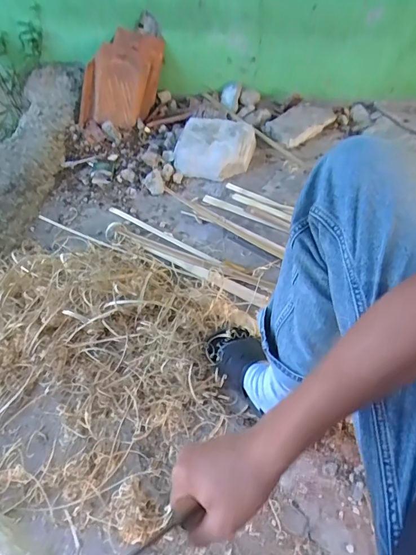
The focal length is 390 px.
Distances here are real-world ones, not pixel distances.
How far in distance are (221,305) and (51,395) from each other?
1.360 ft

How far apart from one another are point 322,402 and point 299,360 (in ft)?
0.90

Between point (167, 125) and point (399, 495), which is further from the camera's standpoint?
point (167, 125)

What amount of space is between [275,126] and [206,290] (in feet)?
2.48

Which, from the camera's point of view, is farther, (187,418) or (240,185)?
(240,185)

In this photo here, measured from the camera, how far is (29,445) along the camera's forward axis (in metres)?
0.77

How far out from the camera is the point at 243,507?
0.32 metres

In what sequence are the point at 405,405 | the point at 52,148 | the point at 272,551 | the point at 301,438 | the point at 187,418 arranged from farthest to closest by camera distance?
the point at 52,148, the point at 187,418, the point at 272,551, the point at 405,405, the point at 301,438

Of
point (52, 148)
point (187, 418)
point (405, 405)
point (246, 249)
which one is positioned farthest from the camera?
point (52, 148)

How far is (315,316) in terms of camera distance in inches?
21.46

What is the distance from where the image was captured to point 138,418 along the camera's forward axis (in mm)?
758

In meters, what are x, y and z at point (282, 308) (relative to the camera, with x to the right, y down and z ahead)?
(0.117, 0.048, 0.613)

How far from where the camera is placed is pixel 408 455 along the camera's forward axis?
0.36m

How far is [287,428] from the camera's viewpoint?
0.34 meters

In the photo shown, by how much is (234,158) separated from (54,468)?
38.68 inches

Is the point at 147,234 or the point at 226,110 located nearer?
the point at 147,234

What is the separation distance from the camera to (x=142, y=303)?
85.1 cm

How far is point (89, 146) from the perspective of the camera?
142.5 centimetres

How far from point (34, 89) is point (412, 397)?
5.578ft

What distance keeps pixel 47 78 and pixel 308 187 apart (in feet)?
4.89

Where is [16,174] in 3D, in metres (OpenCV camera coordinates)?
(-0.618, -0.333, 1.254)

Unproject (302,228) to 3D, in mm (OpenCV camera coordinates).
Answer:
(120, -62, 495)

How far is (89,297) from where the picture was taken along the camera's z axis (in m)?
0.86
